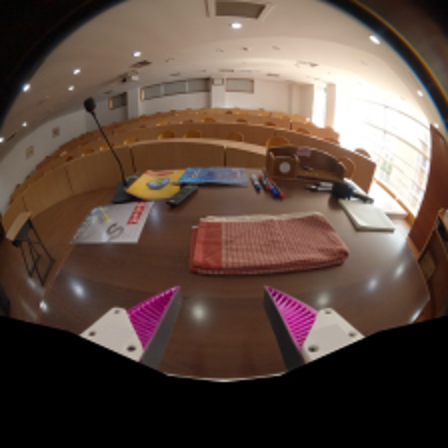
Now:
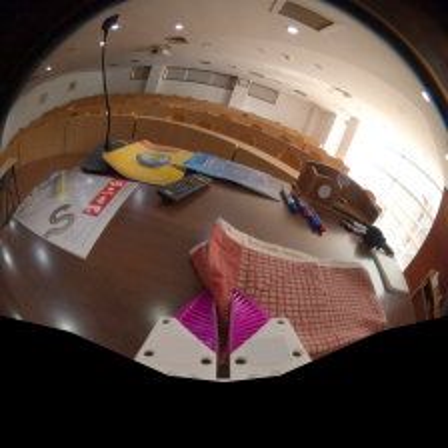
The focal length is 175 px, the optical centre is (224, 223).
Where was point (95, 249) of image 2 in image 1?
[141, 237]
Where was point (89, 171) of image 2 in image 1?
[118, 202]
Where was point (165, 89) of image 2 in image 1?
[147, 109]
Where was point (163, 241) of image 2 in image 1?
[174, 225]
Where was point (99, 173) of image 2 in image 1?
[125, 201]
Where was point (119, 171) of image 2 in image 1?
[138, 197]
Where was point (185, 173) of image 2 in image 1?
[180, 186]
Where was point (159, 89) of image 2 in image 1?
[141, 111]
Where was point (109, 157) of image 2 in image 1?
[130, 190]
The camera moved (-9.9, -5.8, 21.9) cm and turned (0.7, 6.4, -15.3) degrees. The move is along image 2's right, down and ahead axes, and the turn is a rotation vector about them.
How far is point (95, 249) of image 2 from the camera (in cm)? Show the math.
In image 1: (141, 237)
Lens distortion: too large to triangulate
Depth by eye ≈ 18.6 cm
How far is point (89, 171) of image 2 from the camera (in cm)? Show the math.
In image 1: (118, 202)
Lens distortion: too large to triangulate
Depth by eye ≈ 31.0 cm
